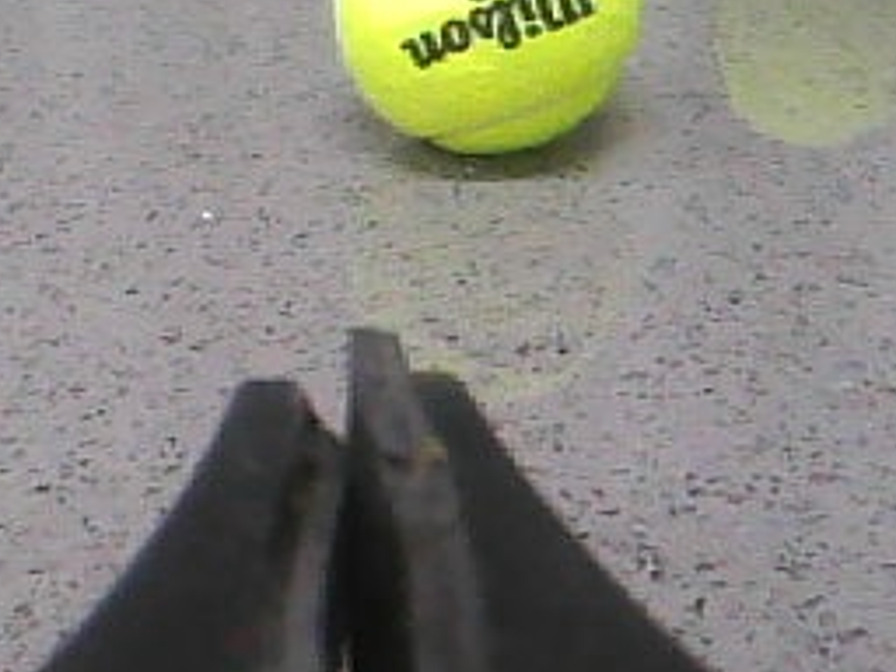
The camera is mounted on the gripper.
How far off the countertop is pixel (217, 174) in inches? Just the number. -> 0.0
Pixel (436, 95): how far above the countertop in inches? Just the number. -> 0.9
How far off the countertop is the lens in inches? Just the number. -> 6.5
